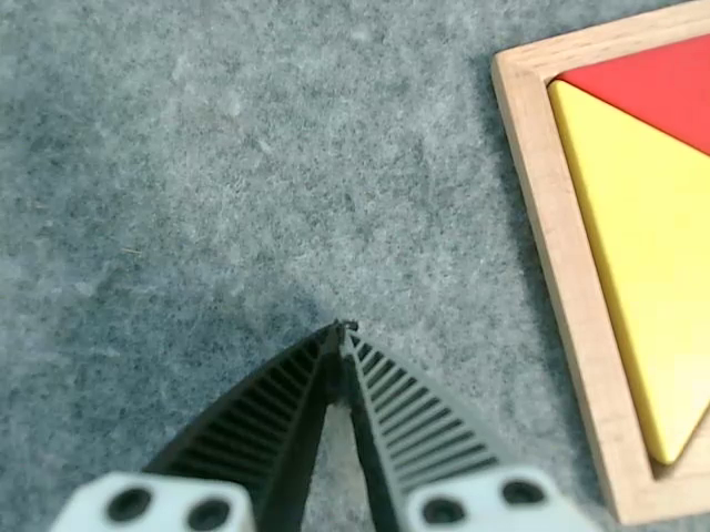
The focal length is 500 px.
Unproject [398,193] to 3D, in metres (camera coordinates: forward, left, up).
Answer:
(0.137, -0.012, 0.020)

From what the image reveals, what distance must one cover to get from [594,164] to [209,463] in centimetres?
10.9

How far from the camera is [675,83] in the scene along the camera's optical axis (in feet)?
0.406

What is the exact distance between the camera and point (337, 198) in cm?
13.9

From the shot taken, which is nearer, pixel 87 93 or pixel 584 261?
pixel 584 261

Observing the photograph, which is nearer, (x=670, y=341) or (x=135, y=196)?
(x=670, y=341)

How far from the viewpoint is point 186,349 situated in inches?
5.44

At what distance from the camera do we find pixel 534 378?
0.130m

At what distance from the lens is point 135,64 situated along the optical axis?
0.148m

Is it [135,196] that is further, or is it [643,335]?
[135,196]

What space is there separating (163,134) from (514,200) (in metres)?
0.100

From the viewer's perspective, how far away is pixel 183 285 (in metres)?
0.140

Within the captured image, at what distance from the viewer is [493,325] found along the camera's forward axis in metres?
0.132

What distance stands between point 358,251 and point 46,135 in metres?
0.099

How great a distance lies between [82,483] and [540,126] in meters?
0.154

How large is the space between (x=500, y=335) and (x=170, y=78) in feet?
0.387

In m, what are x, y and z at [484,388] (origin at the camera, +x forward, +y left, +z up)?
(0.131, -0.034, -0.031)

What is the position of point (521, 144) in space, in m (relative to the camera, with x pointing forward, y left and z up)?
(0.127, -0.043, 0.031)

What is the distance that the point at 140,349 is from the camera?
0.139m

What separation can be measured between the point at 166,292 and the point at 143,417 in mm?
35

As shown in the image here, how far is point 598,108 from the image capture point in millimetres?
125
